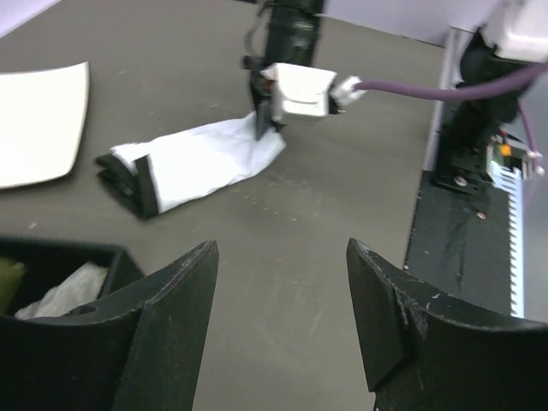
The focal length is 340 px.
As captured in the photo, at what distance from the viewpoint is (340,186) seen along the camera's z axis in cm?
42.8

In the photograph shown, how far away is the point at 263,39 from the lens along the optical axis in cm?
59.3

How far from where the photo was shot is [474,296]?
0.352 metres

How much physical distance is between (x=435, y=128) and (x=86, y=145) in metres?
0.492

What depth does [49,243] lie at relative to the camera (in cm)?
28.0

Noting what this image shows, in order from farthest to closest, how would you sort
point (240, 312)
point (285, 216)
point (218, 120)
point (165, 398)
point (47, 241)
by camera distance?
1. point (218, 120)
2. point (285, 216)
3. point (240, 312)
4. point (47, 241)
5. point (165, 398)

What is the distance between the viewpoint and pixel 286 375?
12.07 inches

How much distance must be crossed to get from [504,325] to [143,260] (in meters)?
0.360

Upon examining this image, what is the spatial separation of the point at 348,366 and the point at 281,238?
5.80 inches

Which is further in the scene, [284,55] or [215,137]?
[215,137]

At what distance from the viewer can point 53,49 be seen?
0.544m

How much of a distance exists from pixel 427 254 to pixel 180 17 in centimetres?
59.0

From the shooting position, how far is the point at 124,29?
58.7 centimetres

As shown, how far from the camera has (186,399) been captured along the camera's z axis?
0.103 m

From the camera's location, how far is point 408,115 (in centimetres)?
50.8

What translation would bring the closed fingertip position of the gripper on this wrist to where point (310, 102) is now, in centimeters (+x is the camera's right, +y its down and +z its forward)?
(2.6, -10.7, 13.4)

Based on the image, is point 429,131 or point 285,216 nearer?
point 285,216

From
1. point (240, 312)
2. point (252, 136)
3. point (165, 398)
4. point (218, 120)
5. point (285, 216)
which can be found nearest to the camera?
point (165, 398)

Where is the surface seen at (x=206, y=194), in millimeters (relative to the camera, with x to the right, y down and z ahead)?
(-84, -13, 395)

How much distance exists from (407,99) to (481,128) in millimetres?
138

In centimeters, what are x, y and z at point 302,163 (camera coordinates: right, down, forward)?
(3.2, -5.7, 44.4)

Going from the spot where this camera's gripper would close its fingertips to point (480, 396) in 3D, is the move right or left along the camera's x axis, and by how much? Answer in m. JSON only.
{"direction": "right", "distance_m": 0.032}

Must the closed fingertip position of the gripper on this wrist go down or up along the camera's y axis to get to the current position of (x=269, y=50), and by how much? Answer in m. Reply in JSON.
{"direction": "up", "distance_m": 0.178}

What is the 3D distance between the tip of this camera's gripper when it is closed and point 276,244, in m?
0.230

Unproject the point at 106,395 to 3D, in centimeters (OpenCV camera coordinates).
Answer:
(-3.3, 3.6, 6.3)

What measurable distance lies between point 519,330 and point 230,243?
0.344 metres

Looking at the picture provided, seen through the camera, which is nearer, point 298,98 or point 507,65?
point 298,98
